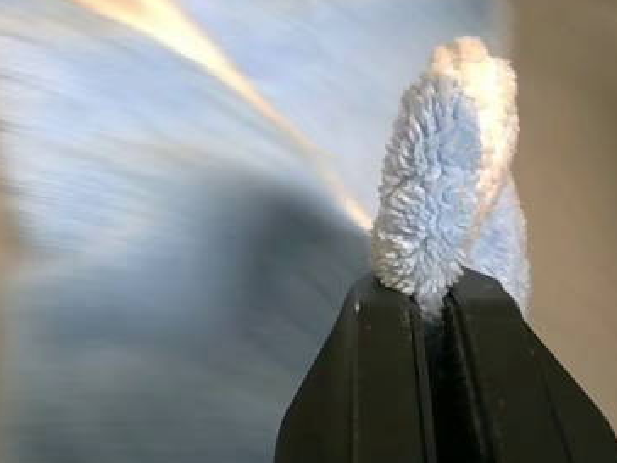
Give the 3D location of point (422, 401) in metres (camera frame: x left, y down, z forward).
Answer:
(-0.011, 0.017, 0.065)

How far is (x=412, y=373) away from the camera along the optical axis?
0.068 m

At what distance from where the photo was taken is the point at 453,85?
0.083m

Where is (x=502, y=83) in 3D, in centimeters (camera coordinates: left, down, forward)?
(-2.6, -2.0, 8.9)

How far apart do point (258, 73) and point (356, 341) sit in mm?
179

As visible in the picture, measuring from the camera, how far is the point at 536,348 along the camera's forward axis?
0.072m

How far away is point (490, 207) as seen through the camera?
0.292 feet

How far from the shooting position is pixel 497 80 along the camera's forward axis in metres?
0.088

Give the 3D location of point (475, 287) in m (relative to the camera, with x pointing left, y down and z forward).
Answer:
(-0.021, 0.007, 0.081)

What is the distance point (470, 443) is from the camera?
0.210ft

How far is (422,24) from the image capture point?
0.300 meters

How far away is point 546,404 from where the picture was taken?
66 millimetres

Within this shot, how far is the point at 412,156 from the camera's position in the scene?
0.278 ft

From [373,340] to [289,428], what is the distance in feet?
0.042
